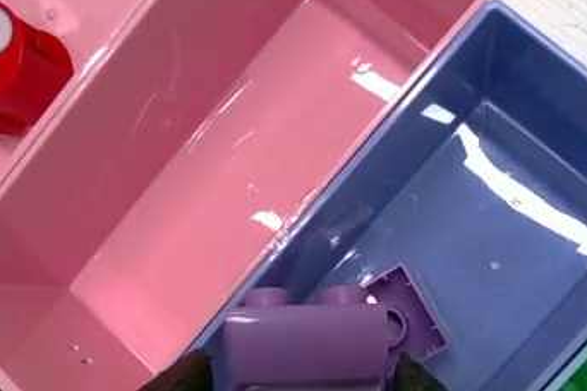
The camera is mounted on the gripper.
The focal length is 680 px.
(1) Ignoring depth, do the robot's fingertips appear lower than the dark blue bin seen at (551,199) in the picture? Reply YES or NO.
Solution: YES
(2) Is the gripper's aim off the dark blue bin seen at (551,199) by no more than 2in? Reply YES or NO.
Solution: NO
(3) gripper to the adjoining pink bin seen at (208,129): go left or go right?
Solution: left
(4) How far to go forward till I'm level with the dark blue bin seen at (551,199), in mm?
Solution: 89mm
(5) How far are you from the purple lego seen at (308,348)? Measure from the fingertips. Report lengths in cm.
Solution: 0.5cm
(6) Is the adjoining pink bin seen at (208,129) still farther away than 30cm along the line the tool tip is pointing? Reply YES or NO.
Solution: NO
